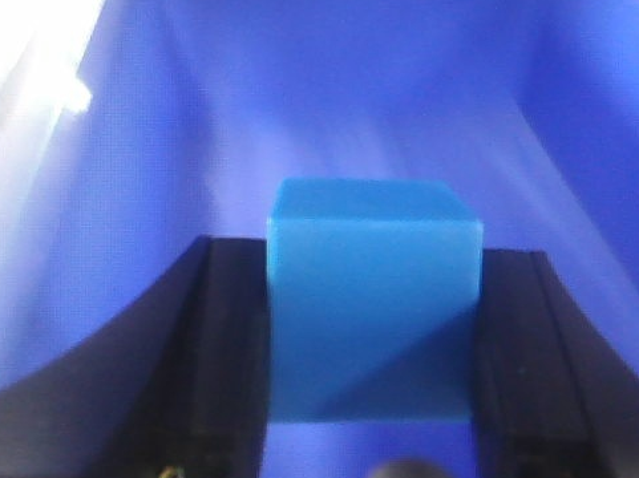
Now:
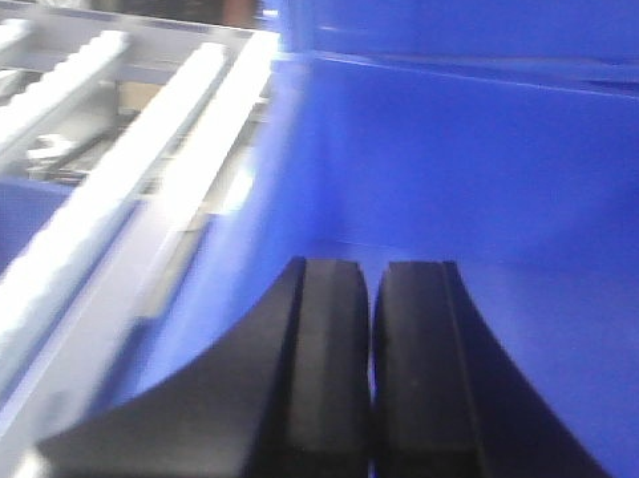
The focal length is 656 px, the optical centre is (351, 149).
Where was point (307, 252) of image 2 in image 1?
[179, 148]
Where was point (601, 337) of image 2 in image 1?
[468, 168]
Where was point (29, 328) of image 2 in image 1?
out of view
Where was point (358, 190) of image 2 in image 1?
[217, 76]
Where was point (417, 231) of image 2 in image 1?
[286, 106]
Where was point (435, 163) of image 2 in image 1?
[288, 35]
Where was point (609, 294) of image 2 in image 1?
[473, 128]
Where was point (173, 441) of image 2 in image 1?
on the gripper
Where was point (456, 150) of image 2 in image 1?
[306, 18]
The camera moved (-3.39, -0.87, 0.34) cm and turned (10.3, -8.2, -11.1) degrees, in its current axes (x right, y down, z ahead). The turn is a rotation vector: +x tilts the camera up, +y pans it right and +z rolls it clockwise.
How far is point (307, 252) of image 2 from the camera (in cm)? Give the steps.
In image 1: (179, 148)
Lens distortion: small
Corrected for the turn = (179, 148) rotated by (-10.3, 8.2, 11.1) degrees = (267, 241)
Disparity in x = 267 - 307 = -40 px
Pixels from centre = 267 - 351 = -84 px
Depth = (focal length * move right - pixels from centre * move ahead) / disparity = (656 * (-3.39) - (-84) * 0.34) / (-40) = (-2223.84 - (-28.56)) / (-40) = -2195.28 / (-40) = 54.9 cm
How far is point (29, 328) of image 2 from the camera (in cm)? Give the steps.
In image 1: out of view, so can't triangulate
Estimated depth ≈ 49.4 cm
